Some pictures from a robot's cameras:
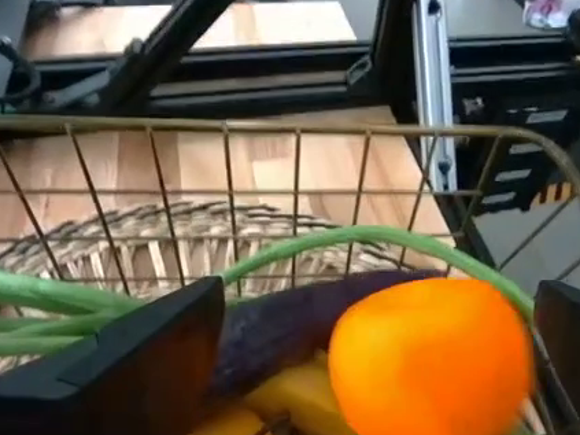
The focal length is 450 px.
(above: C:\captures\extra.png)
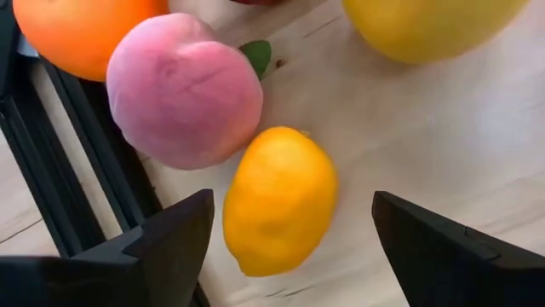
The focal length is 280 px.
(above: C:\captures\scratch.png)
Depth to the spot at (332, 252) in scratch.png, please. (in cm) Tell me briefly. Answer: 16.6 cm from the camera.
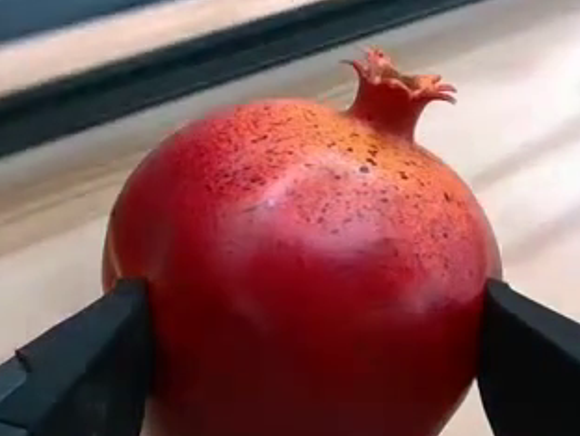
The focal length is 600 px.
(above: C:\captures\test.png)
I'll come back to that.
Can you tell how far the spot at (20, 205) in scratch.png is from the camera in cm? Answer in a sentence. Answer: It's about 20.6 cm away.
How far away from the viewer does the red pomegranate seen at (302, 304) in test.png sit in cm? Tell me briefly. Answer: Somewhere near 9.3 cm.
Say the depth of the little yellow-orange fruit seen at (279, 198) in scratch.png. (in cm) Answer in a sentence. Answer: It's 13.0 cm away.
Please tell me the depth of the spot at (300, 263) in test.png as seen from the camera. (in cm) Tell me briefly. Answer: About 9.3 cm from the camera.
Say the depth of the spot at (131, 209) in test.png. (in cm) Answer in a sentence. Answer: The spot at (131, 209) in test.png sits about 11.0 cm away.
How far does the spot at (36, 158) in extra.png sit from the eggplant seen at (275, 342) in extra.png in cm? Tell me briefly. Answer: Just about 26.7 cm.
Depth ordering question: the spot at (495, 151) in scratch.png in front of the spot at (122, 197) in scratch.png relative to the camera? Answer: Yep.
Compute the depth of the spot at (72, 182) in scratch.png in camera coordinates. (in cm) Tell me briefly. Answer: Maybe 19.4 cm.
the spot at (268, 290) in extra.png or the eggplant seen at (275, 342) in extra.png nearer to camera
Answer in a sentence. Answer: The eggplant seen at (275, 342) in extra.png is closer to the camera.
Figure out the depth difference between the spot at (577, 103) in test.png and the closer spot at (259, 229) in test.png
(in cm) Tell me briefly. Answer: Just about 25.8 cm.
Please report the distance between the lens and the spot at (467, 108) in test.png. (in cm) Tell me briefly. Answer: 32.4 cm or so.
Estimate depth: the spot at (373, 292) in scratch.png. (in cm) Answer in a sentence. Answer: The camera is 16.2 cm from the spot at (373, 292) in scratch.png.
